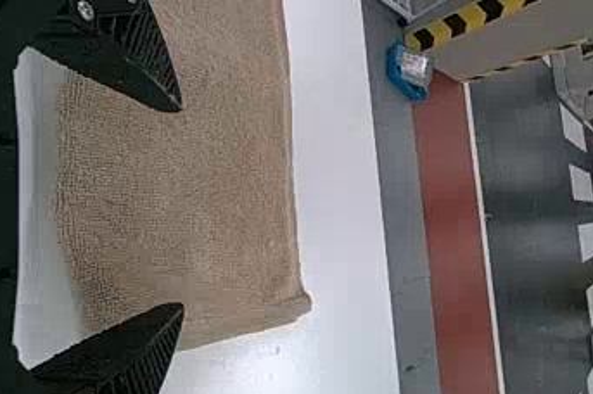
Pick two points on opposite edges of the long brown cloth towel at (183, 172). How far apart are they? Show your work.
Physical size ≈ 16.5 cm
Edges: (57, 185), (289, 163)
Apparent size = √((289 − 57)² + (185 − 163)²) = 233 px
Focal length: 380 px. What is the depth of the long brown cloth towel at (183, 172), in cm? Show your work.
Depth = focal length × physical size ÷ apparent size = 380 × 16.5 ÷ 233 = 26.9 cm
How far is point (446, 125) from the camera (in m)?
2.518
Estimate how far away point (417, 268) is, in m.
2.006
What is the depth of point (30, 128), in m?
0.200
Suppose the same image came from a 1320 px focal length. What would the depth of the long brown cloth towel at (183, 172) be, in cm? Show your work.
Depth = focal length × physical size ÷ apparent size = 1320 × 16.5 ÷ 233 = 93.5 cm
